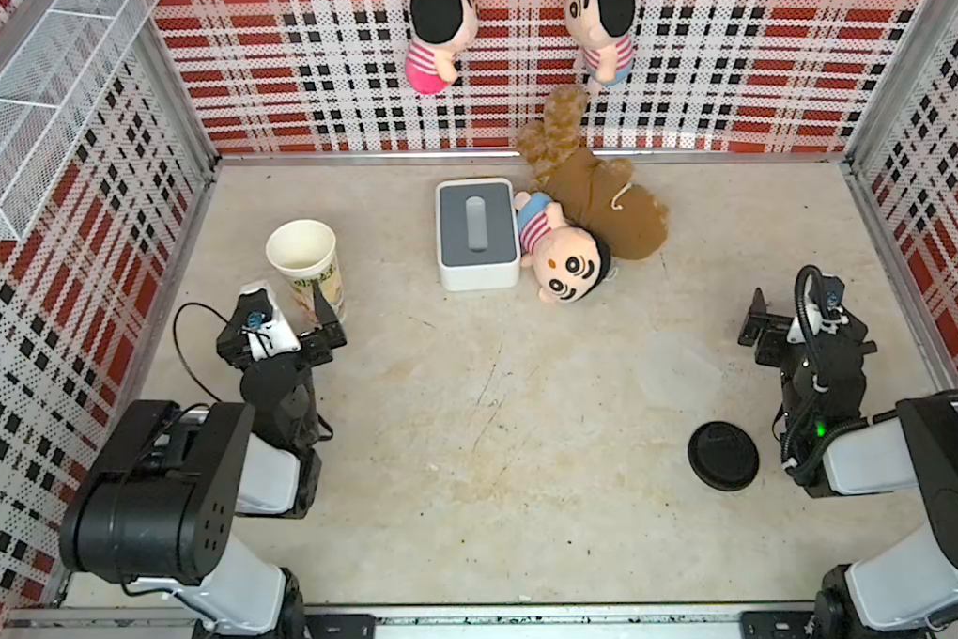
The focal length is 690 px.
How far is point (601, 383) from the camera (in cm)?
96.4
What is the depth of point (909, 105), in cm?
113.9
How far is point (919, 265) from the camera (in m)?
1.11
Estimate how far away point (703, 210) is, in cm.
116.9
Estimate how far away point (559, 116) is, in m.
1.08
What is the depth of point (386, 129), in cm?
126.0
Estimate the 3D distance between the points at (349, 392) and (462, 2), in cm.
56.1
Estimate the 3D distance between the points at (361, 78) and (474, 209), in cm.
29.6
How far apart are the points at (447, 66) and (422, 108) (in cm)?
23.9
